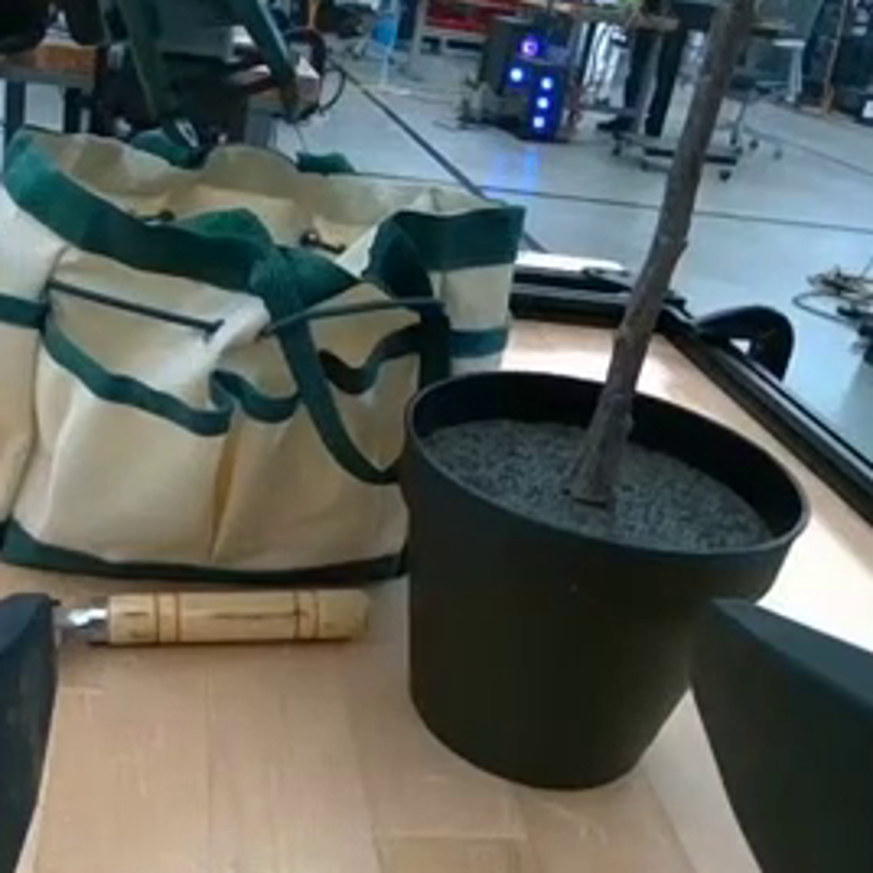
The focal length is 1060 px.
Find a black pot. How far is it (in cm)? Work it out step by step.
Pixel: (558, 614)
Edges: (410, 568), (748, 599)
Span in pixels = √((748 − 410)² + (599 − 568)²) = 339 px
Real span ≈ 9.4 cm
Depth = focal length × real span ÷ span in pixels = 1060 × 9.4 ÷ 339 = 29.4 cm
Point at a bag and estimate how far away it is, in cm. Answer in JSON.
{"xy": [223, 304], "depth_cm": 33.4}
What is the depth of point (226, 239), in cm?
33.1
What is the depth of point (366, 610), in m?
0.38
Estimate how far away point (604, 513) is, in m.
0.31
